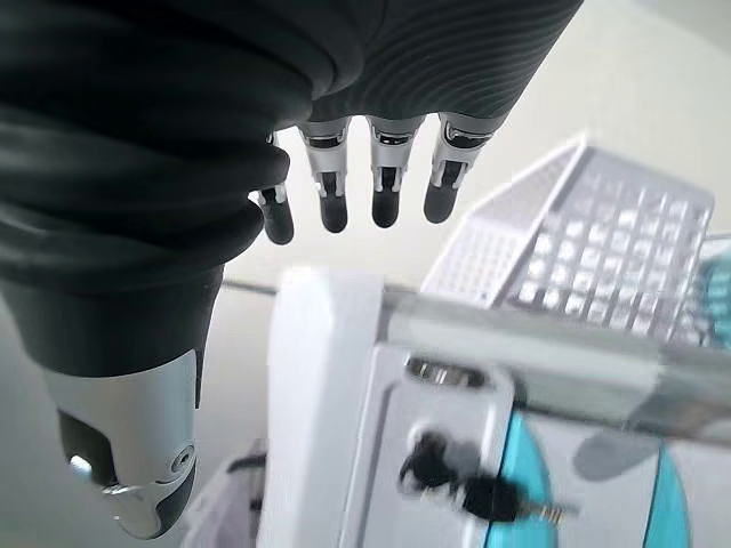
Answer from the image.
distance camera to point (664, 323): 240 mm.
